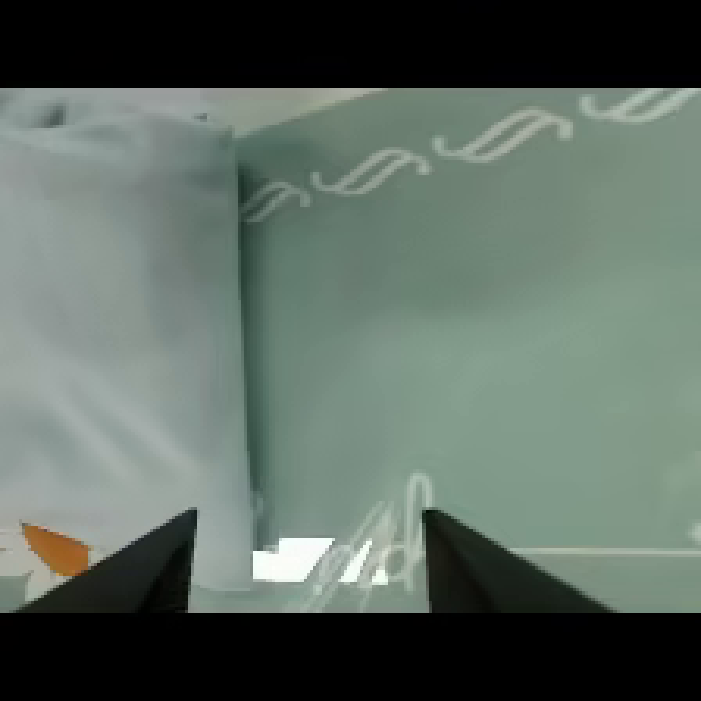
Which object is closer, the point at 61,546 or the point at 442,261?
the point at 442,261

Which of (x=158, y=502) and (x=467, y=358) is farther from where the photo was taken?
(x=158, y=502)

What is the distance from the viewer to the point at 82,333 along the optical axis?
0.835ft

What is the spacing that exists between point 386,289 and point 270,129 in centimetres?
5.4

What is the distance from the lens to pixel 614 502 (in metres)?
0.19

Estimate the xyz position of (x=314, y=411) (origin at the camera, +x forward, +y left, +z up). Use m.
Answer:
(0.225, -0.003, -0.006)

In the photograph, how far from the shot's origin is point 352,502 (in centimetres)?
23.2

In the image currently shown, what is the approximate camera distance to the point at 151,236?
0.743ft

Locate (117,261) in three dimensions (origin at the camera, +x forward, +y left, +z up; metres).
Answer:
(0.236, 0.061, 0.043)

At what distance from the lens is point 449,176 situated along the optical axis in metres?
0.18

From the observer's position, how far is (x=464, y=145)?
178mm

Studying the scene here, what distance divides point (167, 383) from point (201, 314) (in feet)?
0.10

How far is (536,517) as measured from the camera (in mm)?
203

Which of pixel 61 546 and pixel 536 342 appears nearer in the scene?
pixel 536 342

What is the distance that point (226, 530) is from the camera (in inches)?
10.20

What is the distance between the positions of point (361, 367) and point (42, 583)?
188 millimetres

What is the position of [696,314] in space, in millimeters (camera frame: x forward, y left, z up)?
(167, -91, 18)

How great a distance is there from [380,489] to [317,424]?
0.03 m

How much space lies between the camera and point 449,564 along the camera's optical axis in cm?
17.2

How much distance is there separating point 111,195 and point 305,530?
0.13 m

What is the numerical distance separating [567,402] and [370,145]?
8.5 centimetres
